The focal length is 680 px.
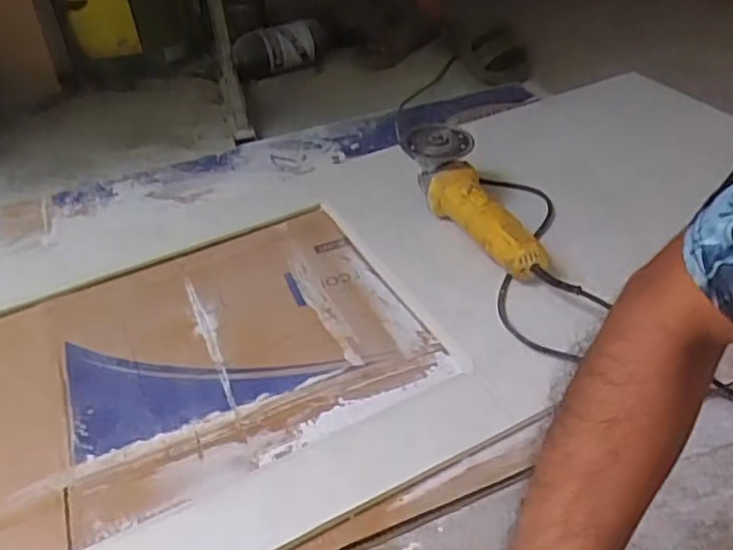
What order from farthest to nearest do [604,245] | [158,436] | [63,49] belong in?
[63,49] > [604,245] > [158,436]

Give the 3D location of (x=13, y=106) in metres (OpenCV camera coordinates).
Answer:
(-0.661, -0.315, 1.290)

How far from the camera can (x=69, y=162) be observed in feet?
3.90

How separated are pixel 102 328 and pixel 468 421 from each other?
459 millimetres

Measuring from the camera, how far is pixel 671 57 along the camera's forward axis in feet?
5.06

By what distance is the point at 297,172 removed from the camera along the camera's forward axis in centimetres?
111.3

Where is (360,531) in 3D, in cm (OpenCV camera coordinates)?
(-0.5, 23.4, 61.8)

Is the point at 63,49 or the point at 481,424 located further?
the point at 63,49

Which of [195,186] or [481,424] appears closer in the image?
[481,424]

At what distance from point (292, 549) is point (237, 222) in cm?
52.0

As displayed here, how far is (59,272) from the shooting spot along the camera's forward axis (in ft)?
3.07

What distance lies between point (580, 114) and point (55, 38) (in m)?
1.07

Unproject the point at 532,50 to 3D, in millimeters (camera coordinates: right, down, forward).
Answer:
(342, -463, 1387)

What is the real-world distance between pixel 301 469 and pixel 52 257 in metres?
0.52

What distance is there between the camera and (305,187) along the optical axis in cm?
106.2

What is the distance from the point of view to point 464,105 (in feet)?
4.25

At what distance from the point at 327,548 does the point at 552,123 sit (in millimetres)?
886

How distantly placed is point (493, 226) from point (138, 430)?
47.5cm

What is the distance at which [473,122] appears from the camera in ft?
3.93

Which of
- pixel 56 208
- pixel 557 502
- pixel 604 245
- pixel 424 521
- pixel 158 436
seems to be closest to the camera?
pixel 557 502

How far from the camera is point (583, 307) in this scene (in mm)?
757

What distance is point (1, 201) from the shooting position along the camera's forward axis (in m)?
1.10

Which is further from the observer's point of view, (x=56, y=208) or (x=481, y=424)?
(x=56, y=208)
